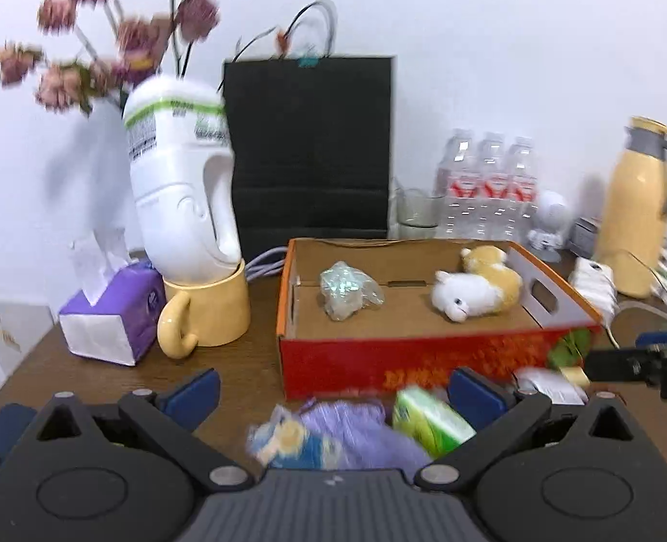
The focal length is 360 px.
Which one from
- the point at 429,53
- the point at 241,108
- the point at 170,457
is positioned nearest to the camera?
the point at 170,457

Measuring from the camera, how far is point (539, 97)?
55.6 centimetres

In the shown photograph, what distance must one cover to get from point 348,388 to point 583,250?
2.055 ft

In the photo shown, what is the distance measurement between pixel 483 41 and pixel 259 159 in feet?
1.495

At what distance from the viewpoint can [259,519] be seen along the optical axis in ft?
0.151

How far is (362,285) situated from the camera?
41.7 centimetres

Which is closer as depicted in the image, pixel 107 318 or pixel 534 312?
pixel 107 318

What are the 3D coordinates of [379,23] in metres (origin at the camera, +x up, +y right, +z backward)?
(0.422, 0.077, -0.509)

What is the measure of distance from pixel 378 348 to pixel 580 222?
637 millimetres

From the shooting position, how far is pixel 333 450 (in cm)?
23.3

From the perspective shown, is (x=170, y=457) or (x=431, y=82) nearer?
(x=170, y=457)

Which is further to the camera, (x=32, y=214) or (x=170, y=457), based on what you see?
(x=32, y=214)

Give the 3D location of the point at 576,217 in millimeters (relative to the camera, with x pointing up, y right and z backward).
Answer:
(123, 536, -660)

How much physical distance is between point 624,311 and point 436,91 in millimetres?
490

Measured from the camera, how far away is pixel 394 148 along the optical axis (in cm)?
60.9

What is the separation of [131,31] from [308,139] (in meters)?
0.297

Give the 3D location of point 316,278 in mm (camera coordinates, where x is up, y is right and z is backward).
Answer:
(-10, -24, -501)

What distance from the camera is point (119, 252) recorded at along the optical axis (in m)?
0.388

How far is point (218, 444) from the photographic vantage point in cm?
26.0

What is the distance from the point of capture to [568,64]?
52.0cm

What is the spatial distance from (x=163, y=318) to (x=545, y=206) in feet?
2.119

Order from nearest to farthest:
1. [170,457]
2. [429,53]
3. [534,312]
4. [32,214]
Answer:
[170,457] < [534,312] < [429,53] < [32,214]

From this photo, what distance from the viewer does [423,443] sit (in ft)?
0.761
